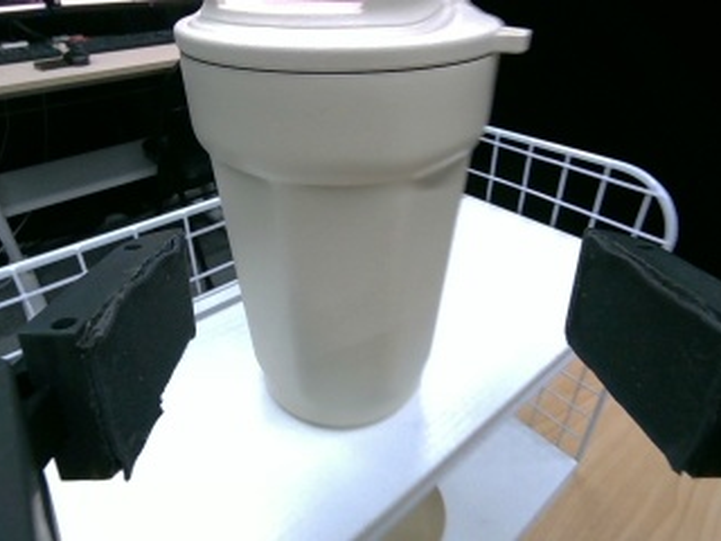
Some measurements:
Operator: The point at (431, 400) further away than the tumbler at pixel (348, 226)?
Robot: yes
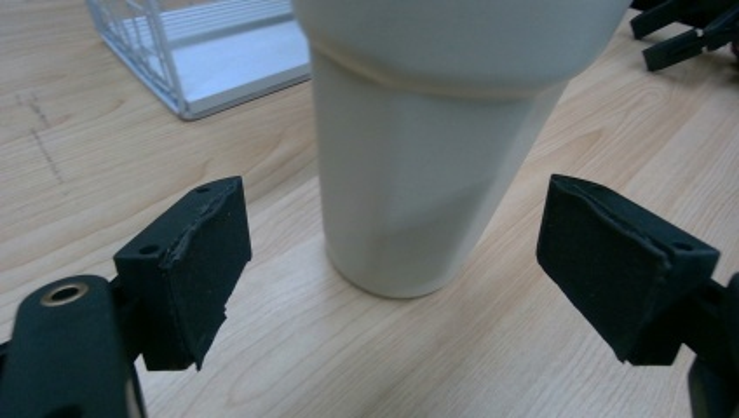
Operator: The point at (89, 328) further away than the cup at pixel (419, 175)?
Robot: no
